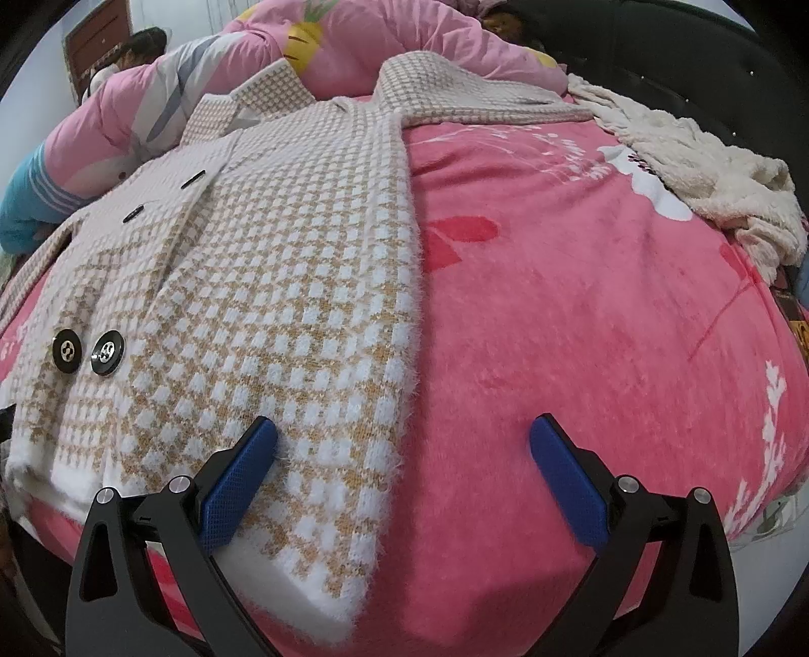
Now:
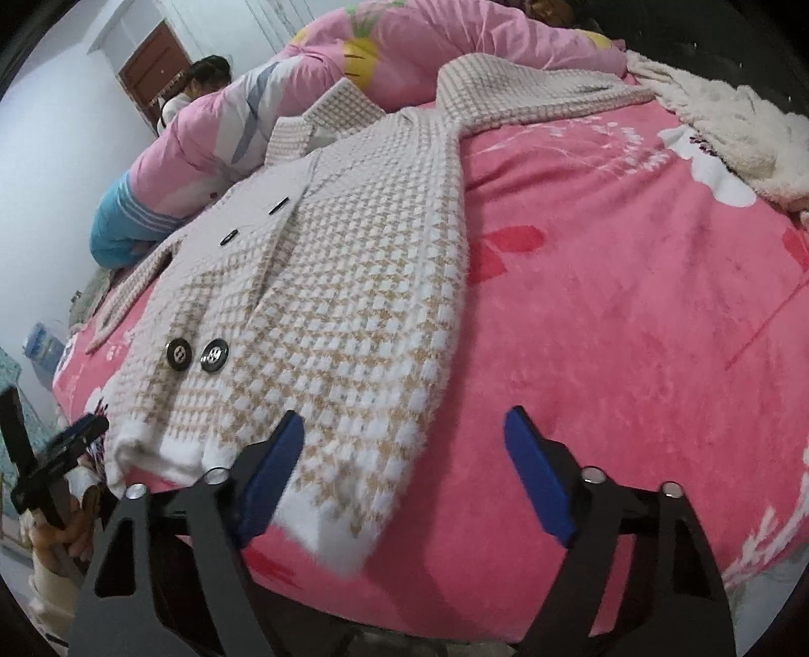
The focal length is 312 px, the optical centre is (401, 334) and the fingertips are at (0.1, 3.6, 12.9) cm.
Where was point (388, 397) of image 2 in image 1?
[343, 410]
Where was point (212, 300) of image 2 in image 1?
[108, 285]
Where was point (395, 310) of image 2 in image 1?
[337, 300]
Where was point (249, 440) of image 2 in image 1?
[159, 470]
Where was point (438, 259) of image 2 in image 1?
[389, 241]
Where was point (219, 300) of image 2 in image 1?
[116, 284]
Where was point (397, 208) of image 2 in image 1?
[331, 187]
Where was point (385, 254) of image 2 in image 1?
[319, 235]
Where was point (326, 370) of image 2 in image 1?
[253, 375]
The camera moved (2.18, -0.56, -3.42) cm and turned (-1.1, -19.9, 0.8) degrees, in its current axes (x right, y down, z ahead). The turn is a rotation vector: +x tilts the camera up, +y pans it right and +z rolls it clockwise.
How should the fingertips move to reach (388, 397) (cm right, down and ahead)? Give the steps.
Match in image 1: (343, 410)
Lens distortion: small
Corrected for the turn = (343, 410) rotated by (1.1, 19.9, -0.8) degrees = (454, 403)
Disparity in x = 454 - 388 = 66 px
Pixels from centre = 454 - 401 = 53 px
Depth = (focal length * move right - pixels from centre * move ahead) / disparity = (312 * 2.18 - 53 * (-3.42)) / 66 = (680.16 - (-181.26)) / 66 = 861.42 / 66 = 13.1 cm
Right of the camera = (x - centre x) * depth / focal length = (388 - 401) * 13.1 / 312 = -0.5 cm
Down from the camera = (y - centre y) * depth / focal length = (397 - 334) * 13.1 / 312 = 2.6 cm
Offset = (right, down, depth) - fingertips = (-0.5, 2.6, 13.1) - (0.1, 3.6, 12.9) = (-0.6, -1.0, 0.2) cm
Would the fingertips close on that exact spot? yes
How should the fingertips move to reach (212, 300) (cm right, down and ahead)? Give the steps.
Match in image 1: (108, 285)
Lens distortion: too large to triangulate
Estimated depth: about 24.4 cm
Right of the camera: about -17.1 cm
Down from the camera: about -3.0 cm
Offset = (right, down, depth) - fingertips = (-17.1, -3.0, 24.4) - (0.1, 3.6, 12.9) = (-17.2, -6.6, 11.5) cm
Would the fingertips close on that exact spot? no
